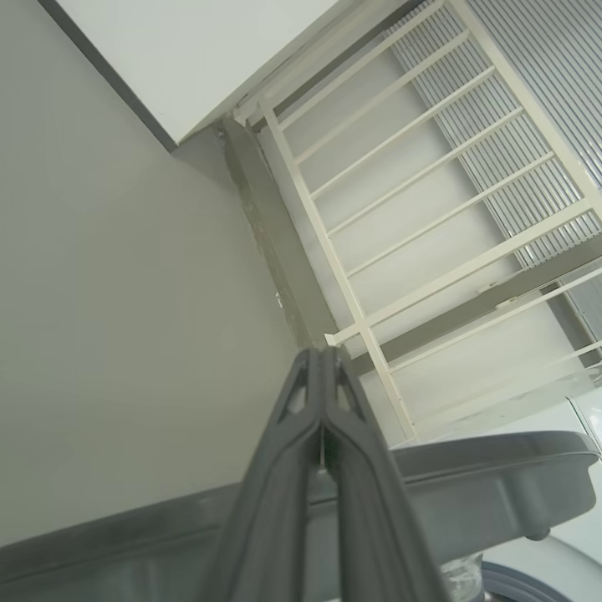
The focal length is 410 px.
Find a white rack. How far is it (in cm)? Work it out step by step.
Location: (589, 206)
Edges: (349, 308), (578, 162)
Size in pixels = sqrt((578 - 349)**2 + (308 - 162)**2) = 272 px
True size ~ 79.7 cm
Depth = focal length * true size / size in pixels = 410 * 79.7 / 272 = 120.1 cm
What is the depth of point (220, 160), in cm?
170.3
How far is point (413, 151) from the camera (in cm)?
139.9
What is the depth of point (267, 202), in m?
1.632
